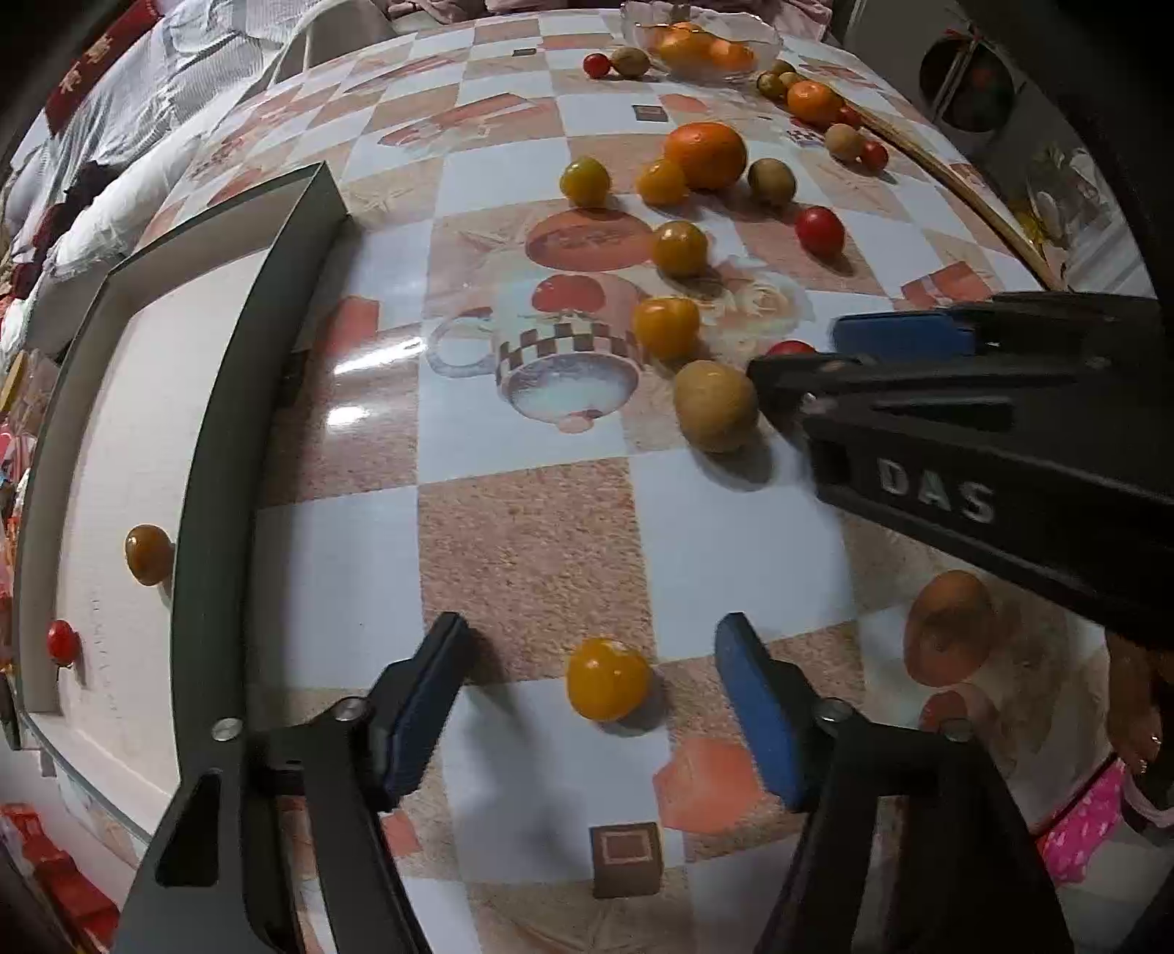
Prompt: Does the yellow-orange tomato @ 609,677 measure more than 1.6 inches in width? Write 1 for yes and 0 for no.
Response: 0

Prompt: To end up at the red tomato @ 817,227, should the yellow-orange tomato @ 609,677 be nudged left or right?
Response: right

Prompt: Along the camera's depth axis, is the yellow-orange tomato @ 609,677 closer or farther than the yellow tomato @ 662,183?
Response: closer

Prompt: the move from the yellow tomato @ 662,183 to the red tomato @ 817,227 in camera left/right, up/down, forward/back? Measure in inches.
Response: right 2.6 / down 0.7 / back 0.3

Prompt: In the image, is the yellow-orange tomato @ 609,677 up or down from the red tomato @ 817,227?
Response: down

